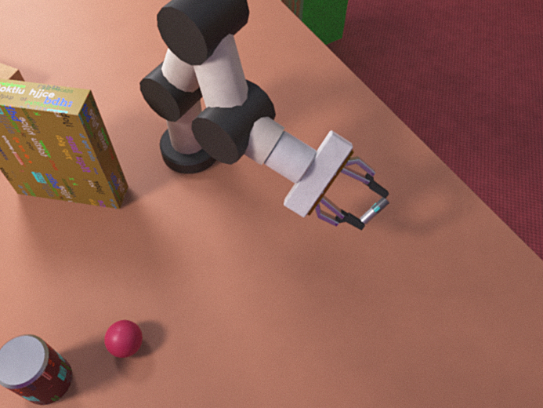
Would the spot at pixel <148, 354> be more than 0.4 meters from the camera in this shot?

yes

The ball at <123, 338> and the battery at <374, 210>: distance? (Unit: meters)

They're about 0.426 meters apart.

does the battery at <374, 210> sit further than 0.4 meters away from the lens

yes

From where the camera is, is the spot at pixel <360, 42> the more distant one compared to the can at <32, 369>?

yes

